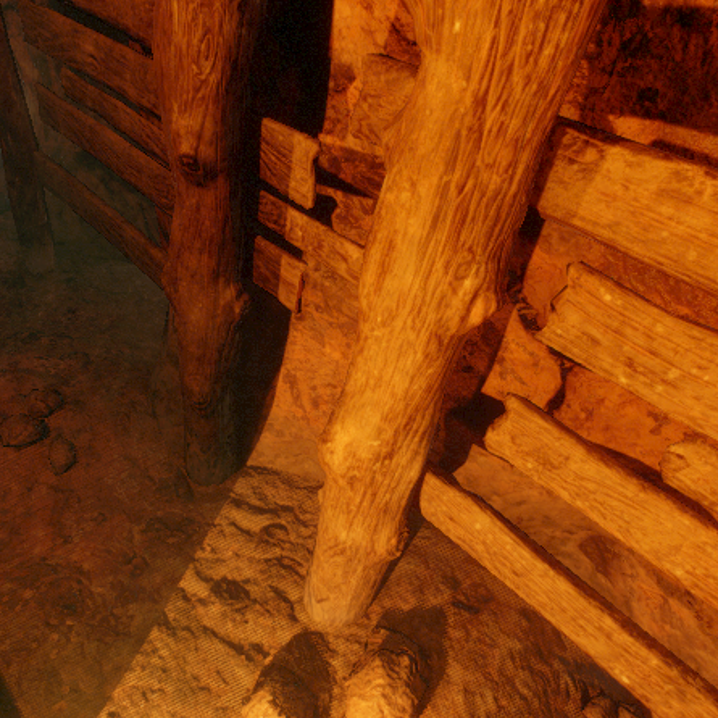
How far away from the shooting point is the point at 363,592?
2.40 metres

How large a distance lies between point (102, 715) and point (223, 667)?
514 mm

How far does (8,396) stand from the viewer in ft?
10.5

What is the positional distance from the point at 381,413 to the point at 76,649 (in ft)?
5.99

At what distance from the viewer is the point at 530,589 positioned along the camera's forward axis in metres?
1.95

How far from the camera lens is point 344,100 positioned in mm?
2078

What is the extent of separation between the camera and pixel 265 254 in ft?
7.32

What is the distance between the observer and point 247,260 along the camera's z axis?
92.2 inches

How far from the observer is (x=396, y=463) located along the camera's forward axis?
1805 mm

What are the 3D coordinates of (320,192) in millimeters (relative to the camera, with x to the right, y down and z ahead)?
(-186, -782, 2389)

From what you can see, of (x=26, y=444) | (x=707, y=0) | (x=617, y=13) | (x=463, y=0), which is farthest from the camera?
(x=26, y=444)

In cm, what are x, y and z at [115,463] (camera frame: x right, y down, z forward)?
(-149, 63, 311)

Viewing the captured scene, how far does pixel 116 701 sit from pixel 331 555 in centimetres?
109

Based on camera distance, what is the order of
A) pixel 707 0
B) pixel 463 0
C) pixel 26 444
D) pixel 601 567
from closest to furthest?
pixel 463 0 → pixel 707 0 → pixel 601 567 → pixel 26 444

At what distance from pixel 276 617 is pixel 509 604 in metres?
1.18

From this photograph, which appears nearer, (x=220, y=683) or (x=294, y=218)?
(x=294, y=218)

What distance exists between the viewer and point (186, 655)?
239cm

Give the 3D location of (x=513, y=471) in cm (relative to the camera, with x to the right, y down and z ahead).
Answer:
(76, 55, 261)

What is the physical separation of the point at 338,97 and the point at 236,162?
1.72 feet

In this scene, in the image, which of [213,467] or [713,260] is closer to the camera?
[713,260]

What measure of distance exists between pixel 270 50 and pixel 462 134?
148cm

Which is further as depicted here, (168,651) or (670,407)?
(168,651)

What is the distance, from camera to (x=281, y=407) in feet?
10.0
